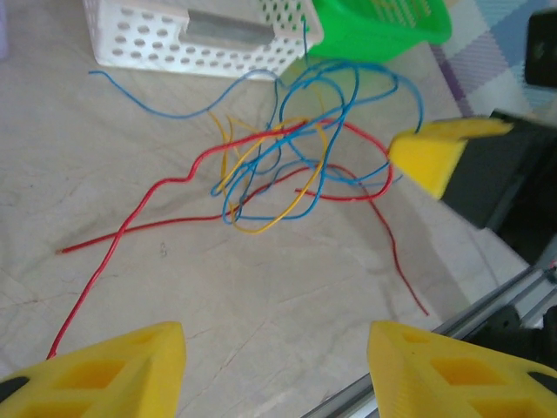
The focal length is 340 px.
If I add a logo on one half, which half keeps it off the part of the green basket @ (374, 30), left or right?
Left
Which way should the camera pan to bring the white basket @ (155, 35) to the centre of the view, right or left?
Left
